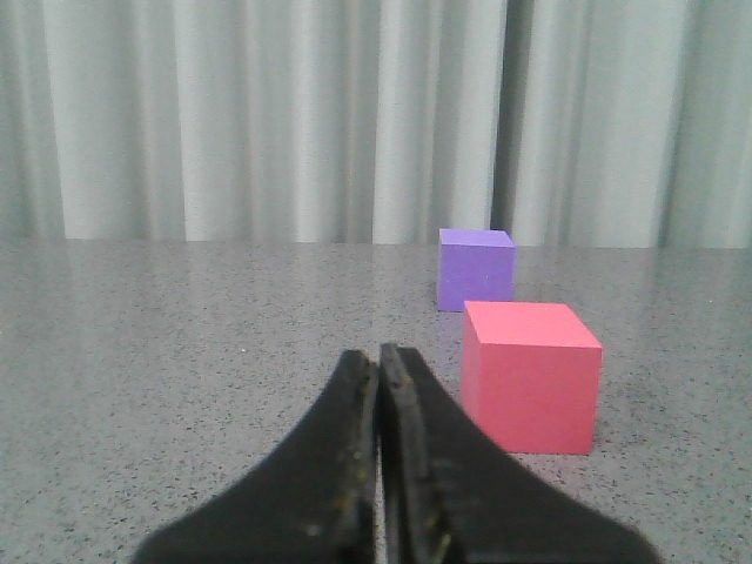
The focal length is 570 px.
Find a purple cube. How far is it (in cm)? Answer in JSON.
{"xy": [476, 268], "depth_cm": 48.2}
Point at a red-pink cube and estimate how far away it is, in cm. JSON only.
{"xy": [529, 374], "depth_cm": 28.9}
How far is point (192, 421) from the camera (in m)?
0.32
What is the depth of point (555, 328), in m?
0.30
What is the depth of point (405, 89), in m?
0.68
